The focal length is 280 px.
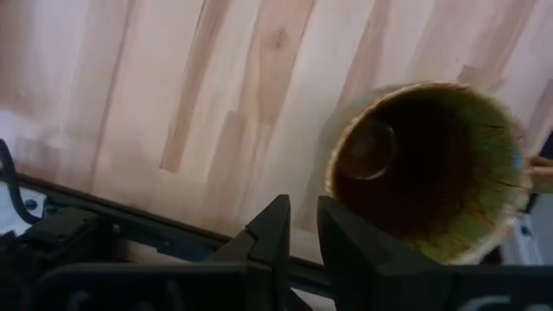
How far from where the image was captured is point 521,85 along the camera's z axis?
11.00 inches

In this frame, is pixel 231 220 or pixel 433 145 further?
pixel 231 220

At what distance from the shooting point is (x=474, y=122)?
0.163 m

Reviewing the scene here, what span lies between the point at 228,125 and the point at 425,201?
178 mm

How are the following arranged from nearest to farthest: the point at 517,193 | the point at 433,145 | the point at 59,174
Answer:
the point at 517,193 → the point at 433,145 → the point at 59,174

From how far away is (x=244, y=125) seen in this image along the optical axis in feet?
0.875

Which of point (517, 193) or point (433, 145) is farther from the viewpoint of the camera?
point (433, 145)

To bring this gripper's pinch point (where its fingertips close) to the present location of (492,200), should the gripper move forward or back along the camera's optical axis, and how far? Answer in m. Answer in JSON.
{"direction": "forward", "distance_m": 0.053}

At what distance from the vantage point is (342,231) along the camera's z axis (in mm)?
75

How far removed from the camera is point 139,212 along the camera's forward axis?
263mm

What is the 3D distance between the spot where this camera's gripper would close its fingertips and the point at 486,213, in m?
0.124

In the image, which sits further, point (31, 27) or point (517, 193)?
point (31, 27)

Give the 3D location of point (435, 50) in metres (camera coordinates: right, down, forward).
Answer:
(0.157, -0.108, 0.276)

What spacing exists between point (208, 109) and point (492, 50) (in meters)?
0.289

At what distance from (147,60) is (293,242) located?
0.736ft

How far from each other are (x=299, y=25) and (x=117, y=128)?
191mm

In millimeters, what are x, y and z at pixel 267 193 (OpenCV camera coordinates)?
(-11, 35, 282)

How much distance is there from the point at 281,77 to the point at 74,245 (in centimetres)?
21.8

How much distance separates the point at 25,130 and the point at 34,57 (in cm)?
6.3

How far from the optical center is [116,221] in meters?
0.251

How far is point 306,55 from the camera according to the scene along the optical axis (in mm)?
262

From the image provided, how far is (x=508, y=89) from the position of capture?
28.0 cm

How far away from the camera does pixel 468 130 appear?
0.566 ft

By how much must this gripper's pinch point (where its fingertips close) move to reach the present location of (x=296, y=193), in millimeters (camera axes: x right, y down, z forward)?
(8, 16, 177)

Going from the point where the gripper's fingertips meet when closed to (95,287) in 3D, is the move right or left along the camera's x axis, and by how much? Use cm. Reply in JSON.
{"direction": "left", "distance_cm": 3.3}

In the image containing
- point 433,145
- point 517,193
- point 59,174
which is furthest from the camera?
point 59,174

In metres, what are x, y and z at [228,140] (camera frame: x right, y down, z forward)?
(-0.048, -0.018, 0.267)
